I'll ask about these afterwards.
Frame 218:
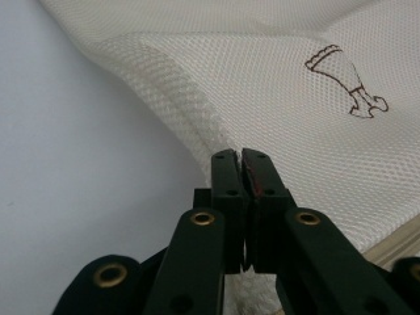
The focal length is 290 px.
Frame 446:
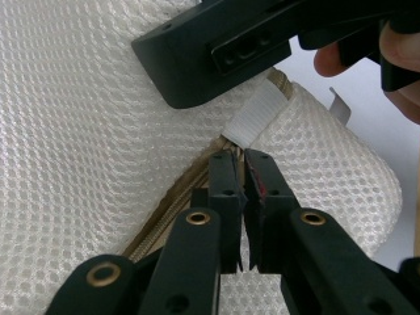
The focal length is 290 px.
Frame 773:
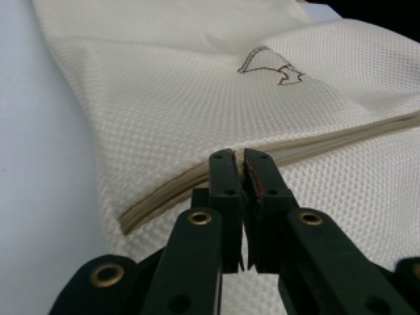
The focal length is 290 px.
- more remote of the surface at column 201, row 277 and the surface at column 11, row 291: The surface at column 11, row 291
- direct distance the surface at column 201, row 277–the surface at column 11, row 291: 14.3 centimetres
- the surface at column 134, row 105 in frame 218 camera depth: 21.2 centimetres
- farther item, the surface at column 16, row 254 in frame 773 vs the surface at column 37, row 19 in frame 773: The surface at column 37, row 19 in frame 773
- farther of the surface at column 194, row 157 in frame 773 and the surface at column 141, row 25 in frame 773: The surface at column 141, row 25 in frame 773
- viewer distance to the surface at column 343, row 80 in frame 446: 23.8 centimetres
